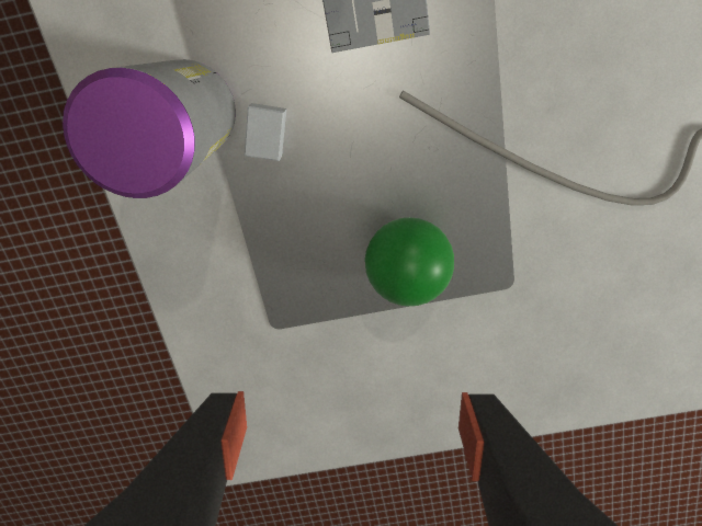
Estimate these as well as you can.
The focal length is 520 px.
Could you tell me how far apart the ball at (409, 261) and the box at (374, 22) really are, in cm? Roughly 15.7 centimeters in a straight line.
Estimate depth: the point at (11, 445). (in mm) The depth is 1351 millimeters.
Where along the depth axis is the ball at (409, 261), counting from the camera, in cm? Approximately 35.4 centimeters.
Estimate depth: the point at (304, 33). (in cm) Looks like 35.4 centimeters.
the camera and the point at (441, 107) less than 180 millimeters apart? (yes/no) no
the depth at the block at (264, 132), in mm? 361 millimeters.
